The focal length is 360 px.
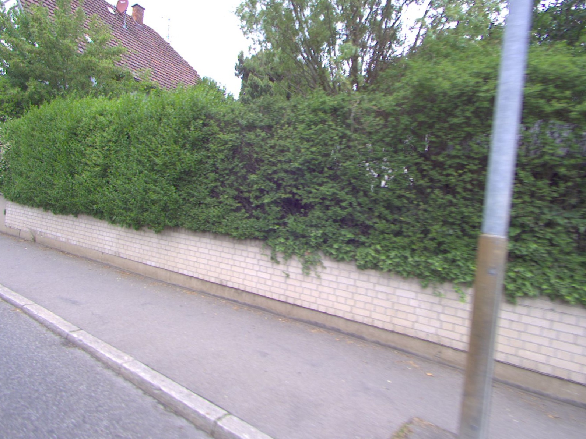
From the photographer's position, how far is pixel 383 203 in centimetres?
427

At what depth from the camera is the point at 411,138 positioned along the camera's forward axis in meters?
3.98

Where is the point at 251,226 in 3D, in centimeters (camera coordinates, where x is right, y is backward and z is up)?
(-61, -528, -10)

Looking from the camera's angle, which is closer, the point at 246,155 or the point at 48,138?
the point at 246,155

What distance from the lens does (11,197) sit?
9.71 metres

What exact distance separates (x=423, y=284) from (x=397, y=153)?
1450 millimetres

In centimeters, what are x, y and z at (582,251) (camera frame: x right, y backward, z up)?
(274, -348, -29)

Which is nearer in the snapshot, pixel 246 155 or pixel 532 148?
pixel 532 148

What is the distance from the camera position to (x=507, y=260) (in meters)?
2.20

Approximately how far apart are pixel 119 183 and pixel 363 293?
4.61 meters

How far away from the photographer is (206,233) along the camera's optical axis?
19.4 feet

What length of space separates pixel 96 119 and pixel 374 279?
606 cm

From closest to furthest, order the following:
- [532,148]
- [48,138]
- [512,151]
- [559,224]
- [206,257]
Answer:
[512,151] < [559,224] < [532,148] < [206,257] < [48,138]

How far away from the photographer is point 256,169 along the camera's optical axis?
18.8ft

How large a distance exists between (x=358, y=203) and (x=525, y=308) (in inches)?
78.4

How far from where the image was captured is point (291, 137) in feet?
16.2

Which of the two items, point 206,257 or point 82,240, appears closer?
point 206,257

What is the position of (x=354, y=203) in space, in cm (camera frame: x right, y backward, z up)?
(80, -479, 20)

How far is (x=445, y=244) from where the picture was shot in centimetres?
399

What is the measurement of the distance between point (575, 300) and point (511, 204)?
5.95 ft

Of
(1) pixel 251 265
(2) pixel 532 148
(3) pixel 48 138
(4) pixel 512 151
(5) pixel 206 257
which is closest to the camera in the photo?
(4) pixel 512 151

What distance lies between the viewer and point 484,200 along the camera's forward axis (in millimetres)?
3893

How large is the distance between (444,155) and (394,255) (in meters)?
1.17
